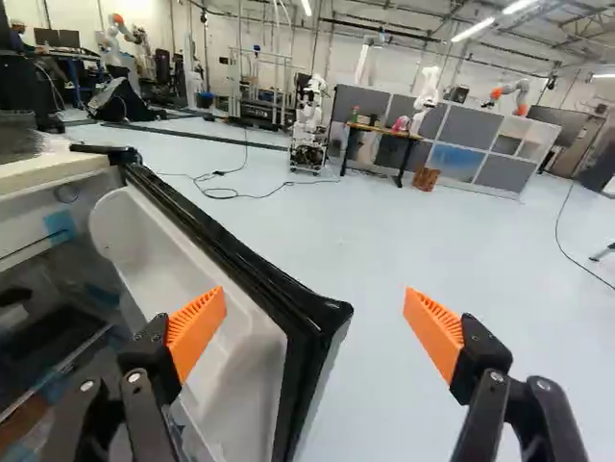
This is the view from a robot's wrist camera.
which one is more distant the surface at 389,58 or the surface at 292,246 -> The surface at 389,58
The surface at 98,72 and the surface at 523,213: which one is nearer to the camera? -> The surface at 523,213
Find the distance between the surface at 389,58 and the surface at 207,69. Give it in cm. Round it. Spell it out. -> Five hundred sixty-two centimetres
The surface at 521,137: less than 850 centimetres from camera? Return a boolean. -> True
